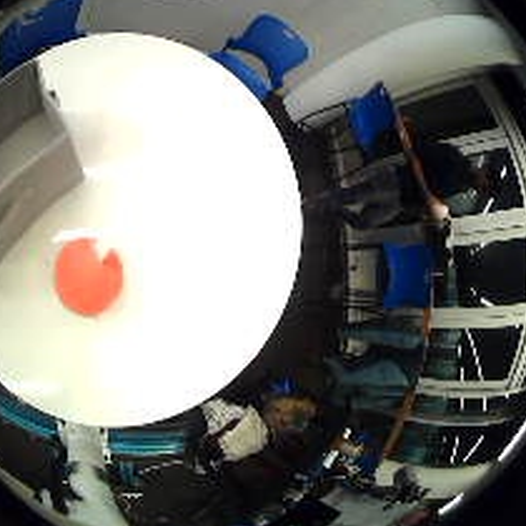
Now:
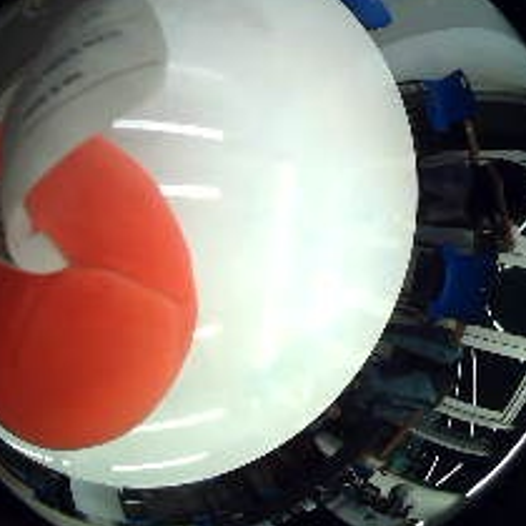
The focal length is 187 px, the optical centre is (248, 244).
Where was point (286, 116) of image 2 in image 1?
[165, 207]
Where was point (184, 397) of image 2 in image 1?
[133, 329]
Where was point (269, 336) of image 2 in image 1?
[169, 302]
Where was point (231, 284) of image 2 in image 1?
[147, 277]
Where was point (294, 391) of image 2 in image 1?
[197, 342]
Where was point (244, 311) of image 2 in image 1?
[154, 289]
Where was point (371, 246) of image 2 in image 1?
[236, 257]
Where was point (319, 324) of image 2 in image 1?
[200, 299]
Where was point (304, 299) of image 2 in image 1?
[185, 285]
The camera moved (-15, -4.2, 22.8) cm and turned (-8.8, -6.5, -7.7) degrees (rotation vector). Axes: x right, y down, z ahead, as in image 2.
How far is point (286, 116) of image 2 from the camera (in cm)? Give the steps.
Match in image 1: (165, 207)
Lens distortion: too large to triangulate
Estimated depth ≈ 14.2 cm
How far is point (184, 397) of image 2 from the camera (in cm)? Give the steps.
Match in image 1: (133, 329)
Lens distortion: too large to triangulate
Estimated depth ≈ 12.5 cm
